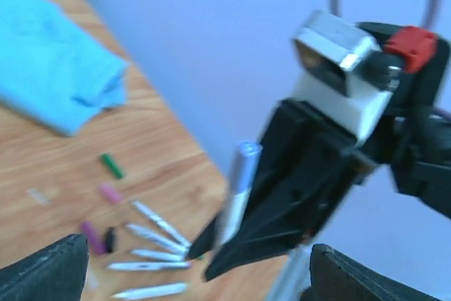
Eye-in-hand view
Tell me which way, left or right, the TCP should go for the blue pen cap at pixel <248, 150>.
right
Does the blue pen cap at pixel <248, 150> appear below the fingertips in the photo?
no
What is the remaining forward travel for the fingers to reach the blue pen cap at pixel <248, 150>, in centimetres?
7.0
